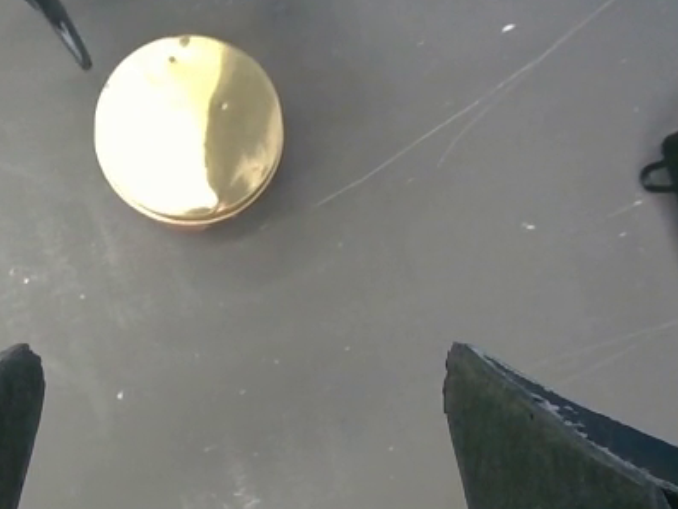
### How wide must the gripper open to fit around the gold lid in mm? Roughly is fine. Say it as you would aloud.
eighty-one millimetres

### Tell me the distance from the viewpoint to the gold lid. (Unit: mm) Roughly is fine. Say it as you would aloud.
two hundred ninety-three millimetres

